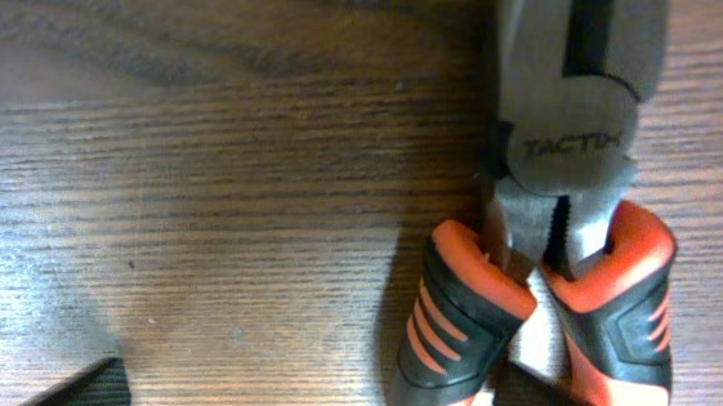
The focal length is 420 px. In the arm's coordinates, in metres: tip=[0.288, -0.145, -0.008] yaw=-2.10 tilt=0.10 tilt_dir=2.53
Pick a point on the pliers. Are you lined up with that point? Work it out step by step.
Pliers: pixel (576, 48)
Where the gripper would land: (310, 369)
Gap right in the picture ≈ 0.031 m
Gap up in the picture ≈ 0.072 m
Picture right, in the arm's axes = (cos(yaw), sin(yaw)) = (cos(-2.10), sin(-2.10)) = (-0.505, -0.863)
Picture up, in the arm's axes = (-sin(yaw), cos(yaw)) = (0.863, -0.505)
Move = gap right × picture right + gap up × picture up = 0.031 × (-0.505, -0.863) + 0.072 × (0.863, -0.505) = (0.046, -0.063) m
Target = tip + move = (0.288, -0.145) + (0.046, -0.063) = (0.334, -0.208) m
Distance to move = √(0.046² + (-0.063)²) = 0.078 m
Lined up (within 0.02 m)? 0.078 ≥ 0.02, so no
